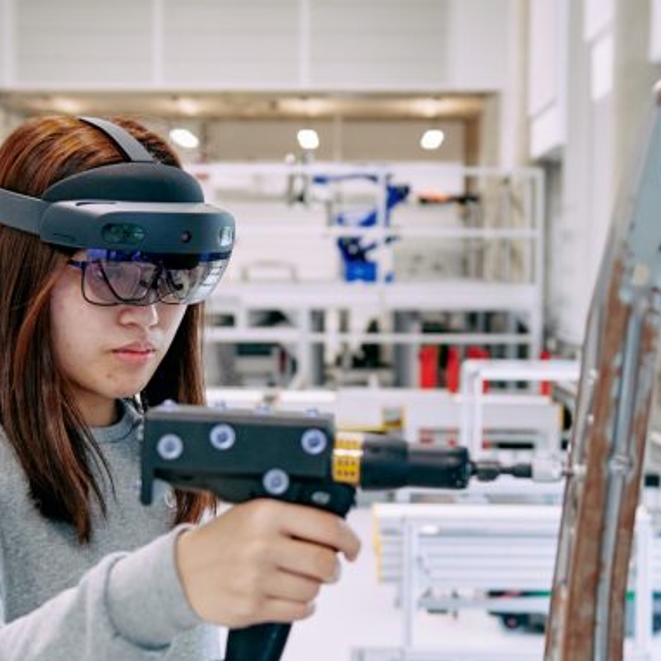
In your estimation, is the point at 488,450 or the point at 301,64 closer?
the point at 488,450

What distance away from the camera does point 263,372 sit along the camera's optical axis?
876 centimetres

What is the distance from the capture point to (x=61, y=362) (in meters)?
1.06

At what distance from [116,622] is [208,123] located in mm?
12402

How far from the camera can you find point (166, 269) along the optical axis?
1.02 metres

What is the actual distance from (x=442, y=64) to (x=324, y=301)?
14.6ft

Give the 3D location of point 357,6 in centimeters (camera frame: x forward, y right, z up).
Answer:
(1071, 27, 327)

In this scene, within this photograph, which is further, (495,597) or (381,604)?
(381,604)

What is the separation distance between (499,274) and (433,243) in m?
1.47

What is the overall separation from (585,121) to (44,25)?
19.8 feet

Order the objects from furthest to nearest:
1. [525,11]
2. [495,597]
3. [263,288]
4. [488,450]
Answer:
[525,11] > [263,288] > [488,450] > [495,597]

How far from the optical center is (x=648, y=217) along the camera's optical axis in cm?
90

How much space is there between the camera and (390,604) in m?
4.52

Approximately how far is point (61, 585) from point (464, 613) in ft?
11.2

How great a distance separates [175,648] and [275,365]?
759 cm

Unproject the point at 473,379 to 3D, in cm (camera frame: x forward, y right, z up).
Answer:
(486, 65, -23)

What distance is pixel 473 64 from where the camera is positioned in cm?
1059

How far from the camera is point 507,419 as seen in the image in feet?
19.1

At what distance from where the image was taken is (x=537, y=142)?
884 cm

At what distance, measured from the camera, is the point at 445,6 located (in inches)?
421

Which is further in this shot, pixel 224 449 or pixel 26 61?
pixel 26 61

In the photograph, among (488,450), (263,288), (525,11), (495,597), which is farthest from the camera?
(525,11)

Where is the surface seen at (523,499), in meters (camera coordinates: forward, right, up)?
(4.34, 0.79, -0.69)
